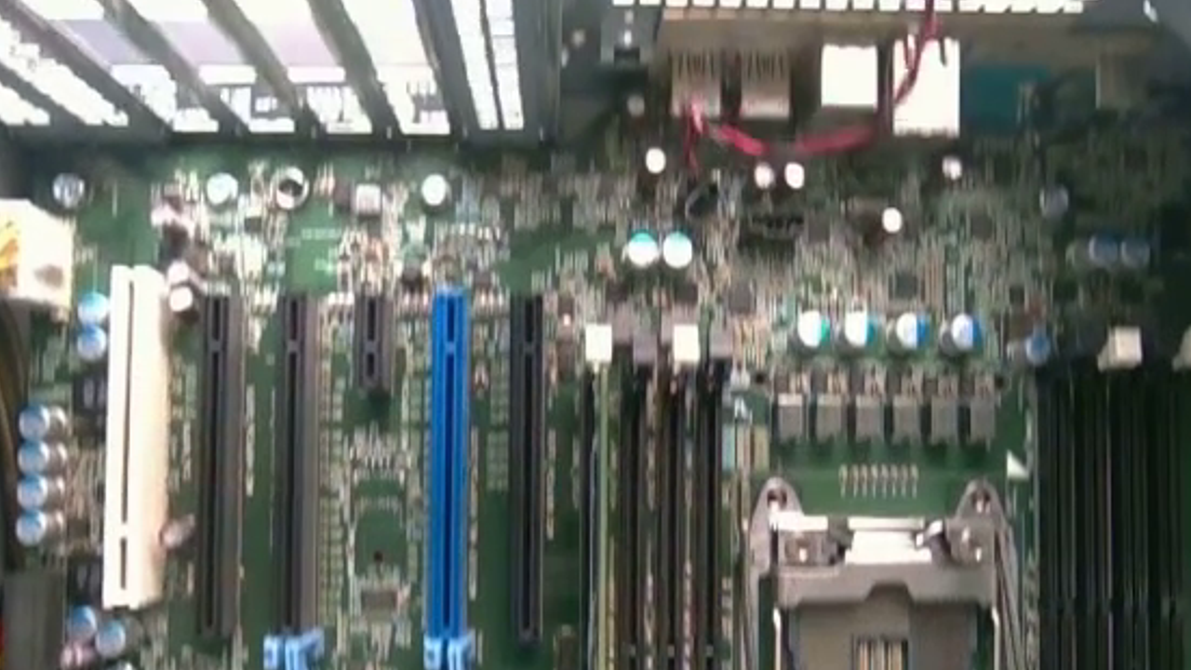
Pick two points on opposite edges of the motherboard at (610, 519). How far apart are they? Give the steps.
Real size ≈ 26.3 cm
Endpoints: (68, 544), (1037, 500)
Size in the image = √((1037 - 68)² + (544 - 500)²) = 970 px
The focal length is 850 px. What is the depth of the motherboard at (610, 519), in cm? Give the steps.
Distance from the camera = focal length × real size / size in the image = 850 × 26.3 / 970 = 23.0 cm
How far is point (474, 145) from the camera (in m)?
0.233
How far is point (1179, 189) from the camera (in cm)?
23.6
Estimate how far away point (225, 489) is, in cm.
22.2
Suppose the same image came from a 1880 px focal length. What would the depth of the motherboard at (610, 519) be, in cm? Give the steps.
Distance from the camera = focal length × real size / size in the image = 1880 × 26.3 / 970 = 51.0 cm
